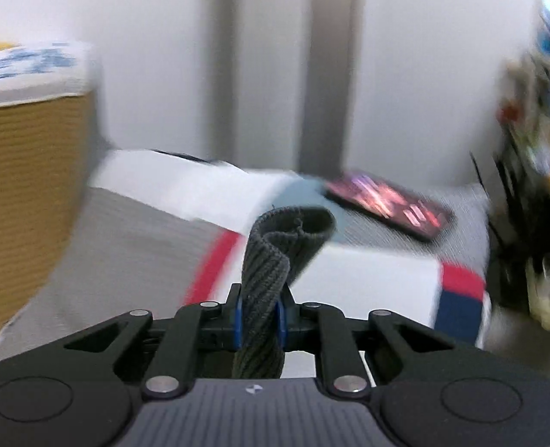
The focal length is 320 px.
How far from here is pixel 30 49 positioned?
348 millimetres

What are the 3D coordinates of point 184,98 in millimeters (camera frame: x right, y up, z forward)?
(-259, 359, 843)

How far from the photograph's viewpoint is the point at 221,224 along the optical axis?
34.8 cm

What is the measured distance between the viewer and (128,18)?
1.949 ft

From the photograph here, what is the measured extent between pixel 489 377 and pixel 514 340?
619mm

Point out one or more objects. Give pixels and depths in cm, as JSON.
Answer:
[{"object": "phone", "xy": [389, 203], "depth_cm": 31.1}]

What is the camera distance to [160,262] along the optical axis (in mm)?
335

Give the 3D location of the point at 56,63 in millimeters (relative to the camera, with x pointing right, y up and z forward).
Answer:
(-349, 257, 379)

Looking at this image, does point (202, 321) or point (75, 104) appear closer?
point (202, 321)

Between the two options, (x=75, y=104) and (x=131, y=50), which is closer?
(x=75, y=104)

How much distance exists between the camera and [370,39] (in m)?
0.638

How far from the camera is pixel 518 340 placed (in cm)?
46.2

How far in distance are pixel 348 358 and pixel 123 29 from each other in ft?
2.656

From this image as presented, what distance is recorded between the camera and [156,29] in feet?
2.205

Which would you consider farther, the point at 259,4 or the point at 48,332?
the point at 259,4

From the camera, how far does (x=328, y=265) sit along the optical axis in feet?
0.933

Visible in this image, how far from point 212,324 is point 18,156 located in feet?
1.615

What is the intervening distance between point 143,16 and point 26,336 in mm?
737
